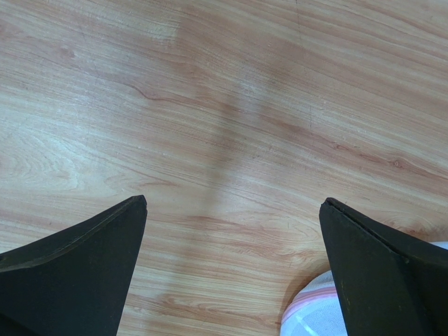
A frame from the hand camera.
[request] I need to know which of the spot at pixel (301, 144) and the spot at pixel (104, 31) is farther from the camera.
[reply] the spot at pixel (301, 144)
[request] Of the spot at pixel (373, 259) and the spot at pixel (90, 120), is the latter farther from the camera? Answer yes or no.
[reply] yes
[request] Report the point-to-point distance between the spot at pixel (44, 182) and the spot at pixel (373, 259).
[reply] 0.236 meters
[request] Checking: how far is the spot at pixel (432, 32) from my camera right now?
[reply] 0.211 meters
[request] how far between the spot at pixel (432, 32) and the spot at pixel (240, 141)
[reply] 0.159 meters
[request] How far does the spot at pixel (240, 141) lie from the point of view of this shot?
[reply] 0.232 meters
